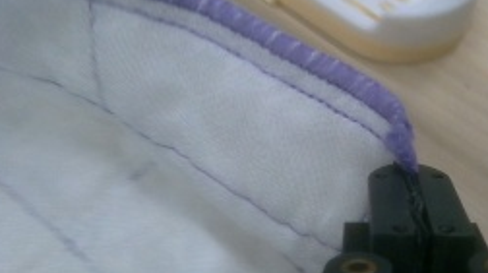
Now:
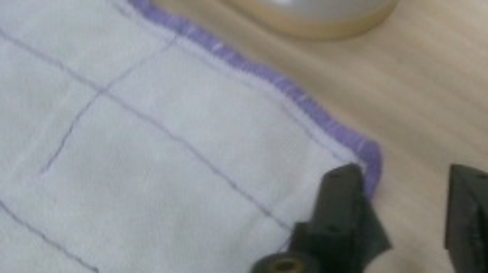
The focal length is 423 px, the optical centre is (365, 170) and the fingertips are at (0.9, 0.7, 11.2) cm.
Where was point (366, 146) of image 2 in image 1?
[436, 160]
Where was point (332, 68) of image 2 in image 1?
[406, 90]
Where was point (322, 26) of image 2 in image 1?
[400, 52]
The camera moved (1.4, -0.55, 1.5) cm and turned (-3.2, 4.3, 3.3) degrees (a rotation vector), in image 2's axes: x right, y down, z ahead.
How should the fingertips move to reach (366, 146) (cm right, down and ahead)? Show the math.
In image 1: (436, 160)
Lens distortion: small
Corrected for the turn = (436, 160) rotated by (3.2, -4.3, -3.3) degrees = (403, 133)
Parallax in x = 403 - 366 = 37 px
Pixels from centre = 403 - 365 = 38 px
Depth = (focal length * move right - pixels from centre * move ahead) / parallax = (423 * 1.4 - 38 * 1.5) / 37 = (592.2 - 57) / 37 = 535.2 / 37 = 14.5 cm
Right of the camera = (x - centre x) * depth / focal length = (366 - 365) * 14.5 / 423 = 0.0 cm
Down from the camera = (y - centre y) * depth / focal length = (146 - 170) * 14.5 / 423 = -0.8 cm
Offset = (right, down, depth) - fingertips = (0.0, -0.8, 14.5) - (0.9, 0.7, 11.2) = (-0.9, -1.5, 3.3) cm
Between the fingers? no
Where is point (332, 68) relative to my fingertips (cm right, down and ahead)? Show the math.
In image 1: (406, 90)
Lens distortion: small
Corrected for the turn = (406, 90) rotated by (3.2, -4.3, -3.3) degrees = (369, 64)
Parallax in x = 369 - 332 = 37 px
Pixels from centre = 369 - 365 = 4 px
Depth = (focal length * move right - pixels from centre * move ahead) / parallax = (423 * 1.4 - 4 * 1.5) / 37 = (592.2 - 6) / 37 = 586.2 / 37 = 15.8 cm
Right of the camera = (x - centre x) * depth / focal length = (332 - 365) * 15.8 / 423 = -1.2 cm
Down from the camera = (y - centre y) * depth / focal length = (68 - 170) * 15.8 / 423 = -3.8 cm
Offset = (right, down, depth) - fingertips = (-1.2, -3.8, 15.8) - (0.9, 0.7, 11.2) = (-2.1, -4.5, 4.6) cm
Between the fingers? no
